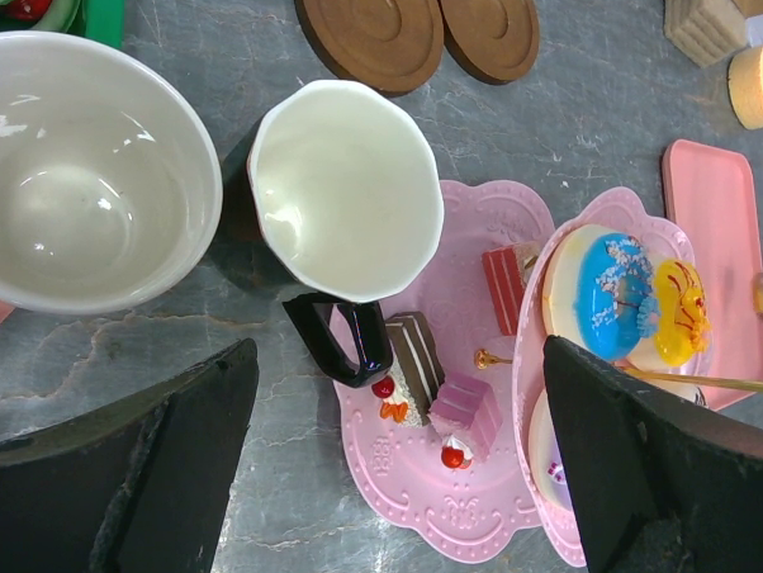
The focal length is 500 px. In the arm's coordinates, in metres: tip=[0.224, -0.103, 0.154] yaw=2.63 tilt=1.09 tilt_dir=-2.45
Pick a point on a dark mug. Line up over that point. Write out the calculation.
Dark mug: at (347, 193)
Spot straight below the gripper: (244, 349)
Gap right in the picture ≈ 0.029 m
Gap up in the picture ≈ 0.077 m
Picture right, in the arm's axes = (cos(yaw), sin(yaw)) = (cos(2.63), sin(2.63)) = (-0.872, 0.490)
Picture up, in the arm's axes = (-sin(yaw), cos(yaw)) = (-0.490, -0.872)
Move = gap right × picture right + gap up × picture up = 0.029 × (-0.872, 0.490) + 0.077 × (-0.490, -0.872) = (-0.063, -0.053) m
Target = tip + move = (0.224, -0.103) + (-0.063, -0.053) = (0.161, -0.156) m
Distance to move = √((-0.063)² + (-0.053)²) = 0.082 m
Lined up already (within 0.02 m)? 0.082 ≥ 0.02, so no
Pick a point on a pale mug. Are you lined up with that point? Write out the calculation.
Pale mug: at (88, 174)
Spot straight below the gripper: (244, 349)
Gap right in the picture ≈ -0.077 m
Gap up in the picture ≈ 0.080 m
Picture right, in the arm's axes = (cos(yaw), sin(yaw)) = (cos(2.63), sin(2.63)) = (-0.872, 0.490)
Picture up, in the arm's axes = (-sin(yaw), cos(yaw)) = (-0.490, -0.872)
Move = gap right × picture right + gap up × picture up = -0.077 × (-0.872, 0.490) + 0.080 × (-0.490, -0.872) = (0.028, -0.107) m
Target = tip + move = (0.224, -0.103) + (0.028, -0.107) = (0.252, -0.210) m
Distance to move = √(0.028² + (-0.107)²) = 0.111 m
Lined up (within 0.02 m)? 0.111 ≥ 0.02, so no
